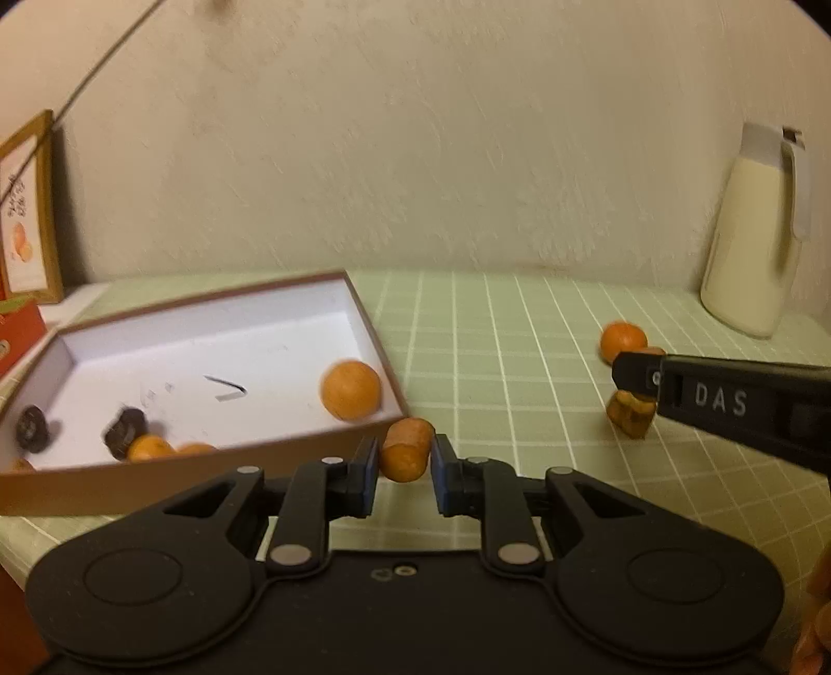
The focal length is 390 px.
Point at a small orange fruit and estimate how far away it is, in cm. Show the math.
Location: (350, 388)
Edge pixels: (320, 390), (380, 390)
Size in pixels = 380 - 320 = 60 px
Physical size ≈ 3.9 cm
Distance = focal length × physical size / size in pixels = 390 × 3.9 / 60 = 25.4 cm
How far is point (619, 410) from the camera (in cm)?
23.6
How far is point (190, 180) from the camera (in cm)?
44.0
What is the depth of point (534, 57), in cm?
33.6
